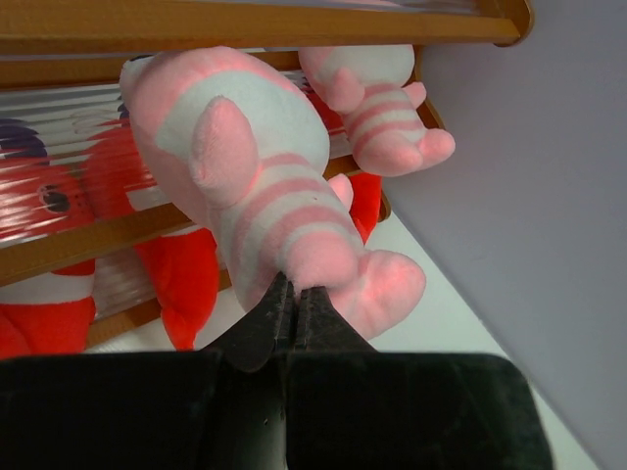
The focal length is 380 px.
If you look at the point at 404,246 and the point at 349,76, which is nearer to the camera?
the point at 349,76

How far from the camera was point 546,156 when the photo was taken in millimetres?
415

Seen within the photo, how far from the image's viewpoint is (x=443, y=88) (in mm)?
442

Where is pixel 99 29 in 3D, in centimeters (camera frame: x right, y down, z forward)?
(-8.2, -8.0, 14.4)

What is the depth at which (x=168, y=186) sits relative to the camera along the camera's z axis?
0.174m

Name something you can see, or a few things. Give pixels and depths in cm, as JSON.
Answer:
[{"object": "pink striped pig", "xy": [245, 186], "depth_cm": 14.3}, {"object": "slats", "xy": [88, 235], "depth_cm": 24.0}]

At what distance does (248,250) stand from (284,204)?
0.021 metres

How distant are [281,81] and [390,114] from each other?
0.594 feet

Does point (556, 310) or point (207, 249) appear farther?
point (556, 310)

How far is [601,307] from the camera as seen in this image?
47.8 centimetres

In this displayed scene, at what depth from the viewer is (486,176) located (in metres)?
0.473

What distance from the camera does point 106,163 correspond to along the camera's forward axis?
0.993 feet

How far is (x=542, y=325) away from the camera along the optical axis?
553mm

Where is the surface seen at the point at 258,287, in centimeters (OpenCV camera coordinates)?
(-2.1, 1.7, 13.9)

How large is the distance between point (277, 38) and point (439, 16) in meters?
0.161

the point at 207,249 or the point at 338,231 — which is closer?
the point at 338,231

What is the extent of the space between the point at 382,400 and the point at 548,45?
1.436 ft

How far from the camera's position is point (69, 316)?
28.6cm
